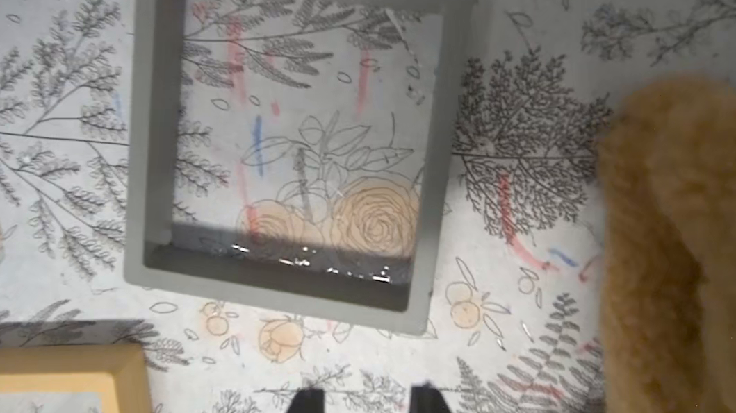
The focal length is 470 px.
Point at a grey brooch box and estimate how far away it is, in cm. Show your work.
Pixel: (272, 284)
Edges: (131, 115), (449, 159)
Size in the image = sqrt((449 - 131)^2 + (159 - 115)^2) = 321 px
Real size ≈ 11.2 cm
Distance from the camera = focal length * real size / size in the image = 470 * 11.2 / 321 = 16.4 cm
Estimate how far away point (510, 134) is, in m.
0.166
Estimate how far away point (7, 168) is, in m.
0.189
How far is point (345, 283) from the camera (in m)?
0.174
